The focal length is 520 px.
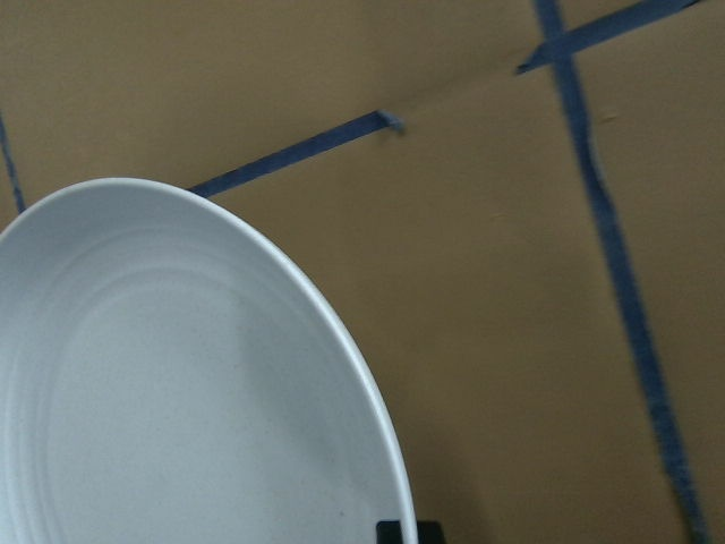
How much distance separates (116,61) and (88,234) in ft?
0.669

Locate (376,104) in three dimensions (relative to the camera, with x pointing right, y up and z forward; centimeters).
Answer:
(0.7, 8.6, 27.2)

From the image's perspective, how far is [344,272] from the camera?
0.287 metres

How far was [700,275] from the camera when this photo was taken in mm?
222

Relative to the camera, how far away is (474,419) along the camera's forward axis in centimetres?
26.7

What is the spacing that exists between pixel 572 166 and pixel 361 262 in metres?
0.114

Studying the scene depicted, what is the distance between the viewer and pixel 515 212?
0.249 meters

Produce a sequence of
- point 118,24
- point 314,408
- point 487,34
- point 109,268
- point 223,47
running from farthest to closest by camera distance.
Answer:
1. point 118,24
2. point 223,47
3. point 487,34
4. point 109,268
5. point 314,408

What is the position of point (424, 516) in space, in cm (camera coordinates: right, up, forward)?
(3.2, -13.2, 28.1)

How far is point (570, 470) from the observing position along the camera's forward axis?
0.823 ft

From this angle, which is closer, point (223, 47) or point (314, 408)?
point (314, 408)

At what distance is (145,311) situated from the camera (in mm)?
202

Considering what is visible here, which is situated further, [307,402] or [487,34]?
[487,34]

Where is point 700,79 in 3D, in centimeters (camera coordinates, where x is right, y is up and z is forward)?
(13.9, 7.8, 21.4)

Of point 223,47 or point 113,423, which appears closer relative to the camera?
point 113,423

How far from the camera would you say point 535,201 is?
24.5 cm

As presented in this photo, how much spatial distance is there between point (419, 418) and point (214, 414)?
0.124m

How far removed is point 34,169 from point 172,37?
161 mm

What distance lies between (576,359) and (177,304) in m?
0.178

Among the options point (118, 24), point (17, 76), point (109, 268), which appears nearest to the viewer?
point (109, 268)

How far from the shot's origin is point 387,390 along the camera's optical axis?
28.2 cm

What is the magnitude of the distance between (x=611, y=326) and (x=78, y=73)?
1.222 ft

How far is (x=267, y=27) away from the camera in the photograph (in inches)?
11.63
